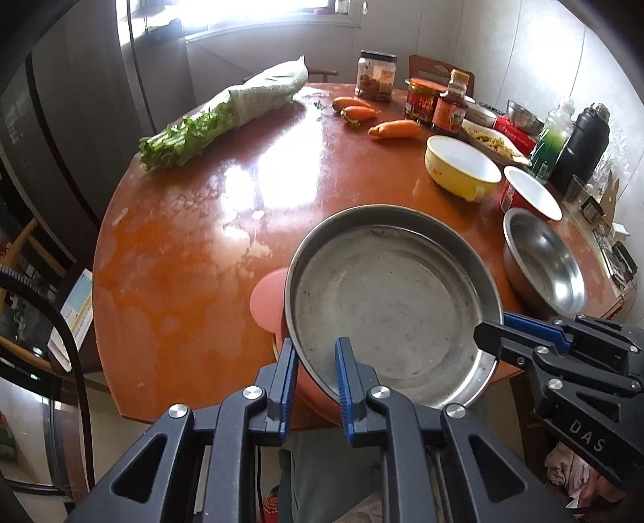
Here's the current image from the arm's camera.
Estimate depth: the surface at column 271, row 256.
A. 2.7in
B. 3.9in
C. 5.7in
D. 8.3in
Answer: D
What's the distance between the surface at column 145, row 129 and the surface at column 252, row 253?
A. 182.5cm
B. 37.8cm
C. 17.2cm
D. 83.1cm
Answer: D
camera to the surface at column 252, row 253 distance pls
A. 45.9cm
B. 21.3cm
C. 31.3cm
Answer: B
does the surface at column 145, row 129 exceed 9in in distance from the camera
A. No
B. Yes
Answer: B
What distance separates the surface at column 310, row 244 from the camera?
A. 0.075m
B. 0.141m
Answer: B
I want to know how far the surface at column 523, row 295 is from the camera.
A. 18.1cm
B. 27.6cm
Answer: A
